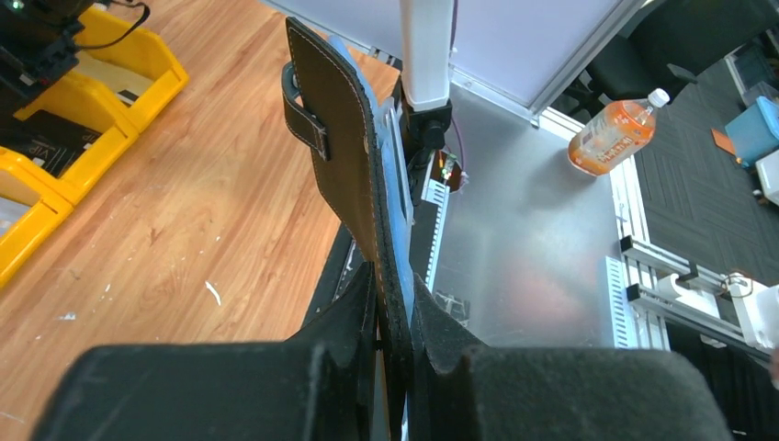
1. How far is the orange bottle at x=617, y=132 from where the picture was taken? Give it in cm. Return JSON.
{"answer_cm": 76.2}
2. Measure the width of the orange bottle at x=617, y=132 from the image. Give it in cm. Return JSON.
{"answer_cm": 10.5}
